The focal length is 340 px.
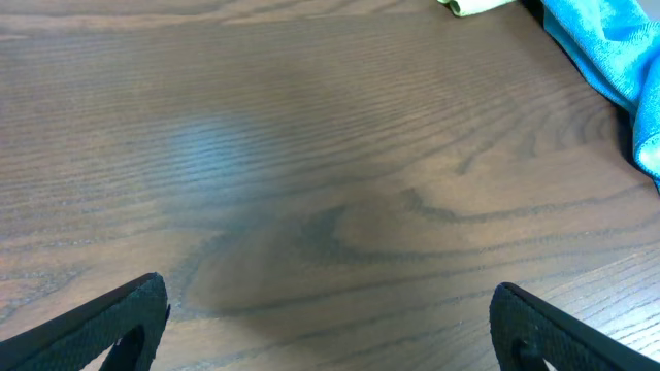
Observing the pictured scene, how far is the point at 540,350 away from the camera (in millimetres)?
74

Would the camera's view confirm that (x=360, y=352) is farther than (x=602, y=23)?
No

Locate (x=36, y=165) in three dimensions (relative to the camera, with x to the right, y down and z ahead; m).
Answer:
(-0.177, -0.011, 0.202)

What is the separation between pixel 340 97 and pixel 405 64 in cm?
7.6

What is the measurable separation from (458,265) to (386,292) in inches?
2.23

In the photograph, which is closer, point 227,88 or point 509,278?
point 509,278

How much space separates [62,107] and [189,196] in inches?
4.21

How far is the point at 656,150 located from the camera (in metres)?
0.287

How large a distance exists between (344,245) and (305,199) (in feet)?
0.133

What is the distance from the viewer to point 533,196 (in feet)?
0.869

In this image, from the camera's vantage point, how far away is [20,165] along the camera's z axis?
0.200 m

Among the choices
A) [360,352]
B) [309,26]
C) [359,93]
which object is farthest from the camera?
[309,26]

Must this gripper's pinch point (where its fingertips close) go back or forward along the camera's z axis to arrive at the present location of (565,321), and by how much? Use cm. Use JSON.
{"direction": "back", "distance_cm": 2.5}

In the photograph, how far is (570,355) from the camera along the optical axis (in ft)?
0.214

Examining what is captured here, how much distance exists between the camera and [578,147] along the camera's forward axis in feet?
0.974

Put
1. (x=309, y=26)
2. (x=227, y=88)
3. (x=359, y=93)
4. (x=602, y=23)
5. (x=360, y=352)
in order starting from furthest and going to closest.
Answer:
(x=602, y=23), (x=309, y=26), (x=359, y=93), (x=227, y=88), (x=360, y=352)

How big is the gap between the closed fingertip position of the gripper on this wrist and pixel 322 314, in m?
0.112

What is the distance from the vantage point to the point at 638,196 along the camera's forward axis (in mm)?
287

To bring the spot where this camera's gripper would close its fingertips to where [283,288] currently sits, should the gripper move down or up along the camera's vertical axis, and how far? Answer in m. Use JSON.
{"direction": "down", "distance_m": 0.028}

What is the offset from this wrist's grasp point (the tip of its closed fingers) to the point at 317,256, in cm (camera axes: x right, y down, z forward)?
(-0.6, 1.1, 11.7)

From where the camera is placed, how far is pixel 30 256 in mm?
182

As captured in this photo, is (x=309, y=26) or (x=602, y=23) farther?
(x=602, y=23)

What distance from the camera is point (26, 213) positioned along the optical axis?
190mm

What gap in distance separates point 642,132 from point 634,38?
101mm

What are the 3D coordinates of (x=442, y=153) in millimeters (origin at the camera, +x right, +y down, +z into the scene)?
(92, -25, 265)

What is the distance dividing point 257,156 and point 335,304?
11.1 centimetres

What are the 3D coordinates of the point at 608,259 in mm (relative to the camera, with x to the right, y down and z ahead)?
(217, 58, 254)
